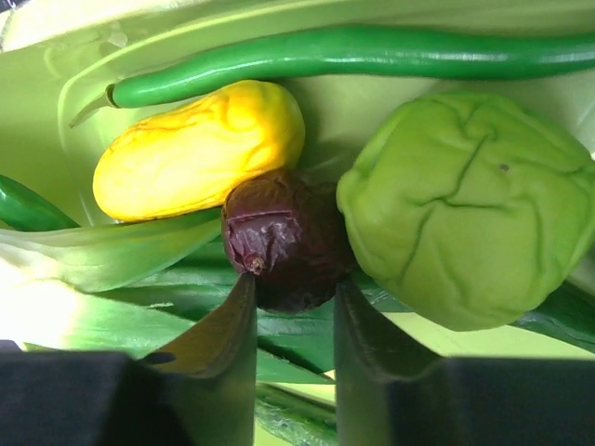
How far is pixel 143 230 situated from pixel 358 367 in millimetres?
131

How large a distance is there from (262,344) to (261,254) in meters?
0.062

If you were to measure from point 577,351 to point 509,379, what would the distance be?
0.158 m

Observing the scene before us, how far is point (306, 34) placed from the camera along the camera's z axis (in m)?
0.139

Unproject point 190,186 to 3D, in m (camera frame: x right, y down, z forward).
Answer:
(-0.041, -0.014, 0.155)

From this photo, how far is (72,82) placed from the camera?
0.197 m

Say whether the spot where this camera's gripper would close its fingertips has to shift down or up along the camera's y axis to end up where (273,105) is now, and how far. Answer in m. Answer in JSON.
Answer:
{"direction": "up", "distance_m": 0.062}

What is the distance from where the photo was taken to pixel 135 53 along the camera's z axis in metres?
0.157

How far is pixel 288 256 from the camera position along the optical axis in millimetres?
125

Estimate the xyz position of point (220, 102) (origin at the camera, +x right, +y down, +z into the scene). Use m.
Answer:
(-0.027, -0.043, 0.144)

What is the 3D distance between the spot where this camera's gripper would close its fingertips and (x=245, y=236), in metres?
0.031

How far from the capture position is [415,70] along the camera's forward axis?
0.132m

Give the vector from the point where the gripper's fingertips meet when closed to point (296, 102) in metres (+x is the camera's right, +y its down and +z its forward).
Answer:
(-0.001, -0.066, 0.003)

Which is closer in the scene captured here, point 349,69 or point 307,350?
point 349,69

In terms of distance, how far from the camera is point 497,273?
9.5cm

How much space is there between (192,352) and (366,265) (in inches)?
2.25

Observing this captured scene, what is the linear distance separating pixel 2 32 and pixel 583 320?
0.195 metres

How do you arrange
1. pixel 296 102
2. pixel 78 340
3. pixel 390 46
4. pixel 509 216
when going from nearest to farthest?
pixel 509 216 → pixel 390 46 → pixel 296 102 → pixel 78 340

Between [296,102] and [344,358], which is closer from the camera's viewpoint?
[344,358]

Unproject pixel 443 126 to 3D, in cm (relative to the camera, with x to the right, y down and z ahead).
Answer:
(3.5, -2.3, 9.7)

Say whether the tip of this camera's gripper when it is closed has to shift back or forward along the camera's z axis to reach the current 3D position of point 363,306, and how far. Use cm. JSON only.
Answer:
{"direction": "back", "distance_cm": 4.3}

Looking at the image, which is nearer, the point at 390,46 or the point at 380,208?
the point at 380,208

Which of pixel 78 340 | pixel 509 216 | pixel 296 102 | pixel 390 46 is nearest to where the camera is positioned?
pixel 509 216

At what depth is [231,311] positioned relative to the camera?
0.334 ft

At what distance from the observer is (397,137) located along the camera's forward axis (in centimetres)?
10.4

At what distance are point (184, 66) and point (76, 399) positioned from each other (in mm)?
154

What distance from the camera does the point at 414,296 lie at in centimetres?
11.0
